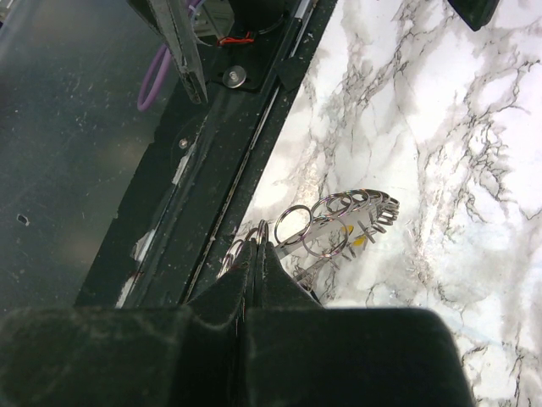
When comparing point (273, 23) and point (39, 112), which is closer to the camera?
point (273, 23)

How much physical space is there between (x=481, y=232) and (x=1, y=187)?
1.938ft

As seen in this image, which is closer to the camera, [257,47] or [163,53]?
[257,47]

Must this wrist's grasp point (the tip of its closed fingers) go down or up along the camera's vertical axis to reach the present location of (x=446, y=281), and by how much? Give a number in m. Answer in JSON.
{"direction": "down", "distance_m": 0.047}

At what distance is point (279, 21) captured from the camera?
1.309ft

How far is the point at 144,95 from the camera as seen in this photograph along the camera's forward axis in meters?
0.428

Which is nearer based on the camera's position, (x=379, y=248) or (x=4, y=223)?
(x=379, y=248)

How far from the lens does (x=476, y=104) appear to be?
32.4 cm

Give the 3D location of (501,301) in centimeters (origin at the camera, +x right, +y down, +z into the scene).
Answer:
(19.3, 8.1, 27.8)

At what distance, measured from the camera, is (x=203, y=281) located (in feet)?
1.173

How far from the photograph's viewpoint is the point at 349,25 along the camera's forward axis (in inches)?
15.10

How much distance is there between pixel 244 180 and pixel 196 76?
0.276m

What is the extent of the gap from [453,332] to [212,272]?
9.24 inches

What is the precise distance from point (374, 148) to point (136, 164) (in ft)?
0.922

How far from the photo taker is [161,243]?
1.229 ft

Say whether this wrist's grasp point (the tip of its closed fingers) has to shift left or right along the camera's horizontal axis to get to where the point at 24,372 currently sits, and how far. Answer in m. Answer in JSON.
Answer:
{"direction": "left", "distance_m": 0.017}

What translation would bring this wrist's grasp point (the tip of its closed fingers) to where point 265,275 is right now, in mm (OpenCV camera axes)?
(4, 2, -46)

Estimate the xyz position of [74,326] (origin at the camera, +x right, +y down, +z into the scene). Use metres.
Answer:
(-0.020, 0.012, 0.033)

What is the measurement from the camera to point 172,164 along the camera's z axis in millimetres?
395

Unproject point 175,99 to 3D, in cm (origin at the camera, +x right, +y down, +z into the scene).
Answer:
(-12.3, -13.3, 41.8)

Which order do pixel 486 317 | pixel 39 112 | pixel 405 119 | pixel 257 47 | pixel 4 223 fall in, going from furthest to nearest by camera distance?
pixel 39 112, pixel 4 223, pixel 257 47, pixel 405 119, pixel 486 317

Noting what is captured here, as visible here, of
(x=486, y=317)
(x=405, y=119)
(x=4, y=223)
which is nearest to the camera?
(x=486, y=317)

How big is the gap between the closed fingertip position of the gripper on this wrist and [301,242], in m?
0.184

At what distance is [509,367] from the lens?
0.266 meters

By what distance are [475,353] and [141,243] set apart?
1.132 feet

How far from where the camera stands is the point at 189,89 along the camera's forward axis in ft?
0.325

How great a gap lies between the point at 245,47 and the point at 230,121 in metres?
0.099
